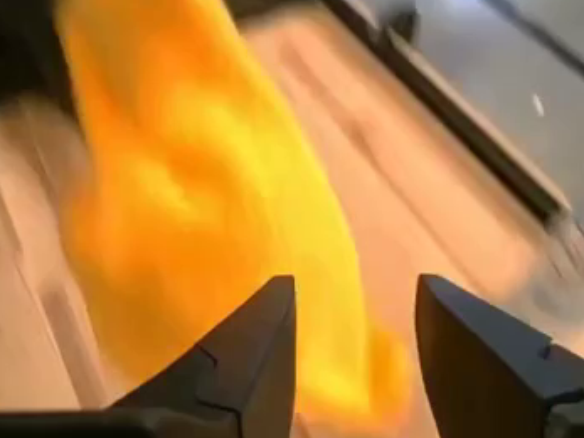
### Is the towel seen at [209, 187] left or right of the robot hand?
Left

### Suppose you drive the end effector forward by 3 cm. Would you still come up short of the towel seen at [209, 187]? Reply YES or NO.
YES

